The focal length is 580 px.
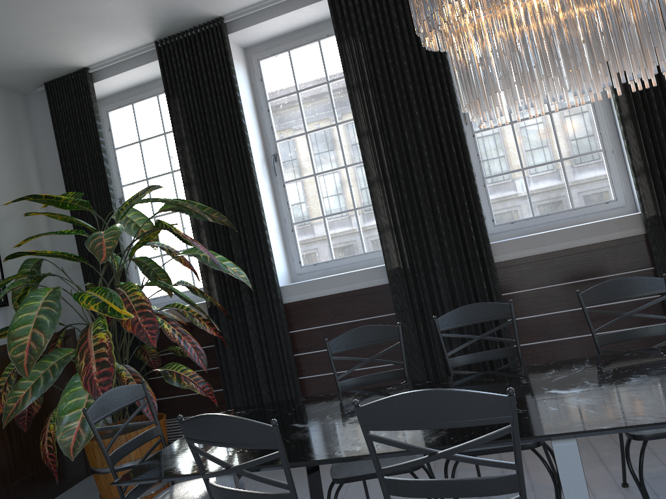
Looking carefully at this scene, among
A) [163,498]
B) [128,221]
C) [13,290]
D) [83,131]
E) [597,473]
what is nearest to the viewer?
[163,498]

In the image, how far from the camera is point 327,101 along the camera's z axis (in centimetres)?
459

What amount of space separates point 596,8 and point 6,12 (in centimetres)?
352

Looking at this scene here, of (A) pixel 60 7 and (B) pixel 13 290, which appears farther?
(B) pixel 13 290

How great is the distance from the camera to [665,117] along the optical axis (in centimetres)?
346

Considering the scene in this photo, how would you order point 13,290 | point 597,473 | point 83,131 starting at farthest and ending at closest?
point 83,131 > point 13,290 > point 597,473

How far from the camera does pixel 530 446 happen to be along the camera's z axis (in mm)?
2421

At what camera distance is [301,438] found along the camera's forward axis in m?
2.12

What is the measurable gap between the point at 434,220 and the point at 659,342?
61.8 inches

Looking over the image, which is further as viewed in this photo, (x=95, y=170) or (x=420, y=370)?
(x=95, y=170)

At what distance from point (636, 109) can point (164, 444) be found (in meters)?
3.28

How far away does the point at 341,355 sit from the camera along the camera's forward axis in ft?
13.7

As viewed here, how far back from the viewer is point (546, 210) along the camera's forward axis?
4.09 m

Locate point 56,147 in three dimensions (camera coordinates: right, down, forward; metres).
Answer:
(-2.38, -0.68, 4.98)

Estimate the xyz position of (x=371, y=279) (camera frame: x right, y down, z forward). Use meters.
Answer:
(0.27, 0.38, 4.11)

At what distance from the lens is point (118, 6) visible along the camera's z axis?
3907 mm

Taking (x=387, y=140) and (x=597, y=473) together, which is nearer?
(x=597, y=473)

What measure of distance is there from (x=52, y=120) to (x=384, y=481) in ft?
14.7

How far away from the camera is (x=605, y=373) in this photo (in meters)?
2.13

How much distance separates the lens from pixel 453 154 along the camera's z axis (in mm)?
3850

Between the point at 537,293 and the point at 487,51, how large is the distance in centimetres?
222

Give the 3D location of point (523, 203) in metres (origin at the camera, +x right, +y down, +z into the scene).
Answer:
(1.37, -0.16, 4.14)

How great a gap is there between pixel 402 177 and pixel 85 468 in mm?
3520
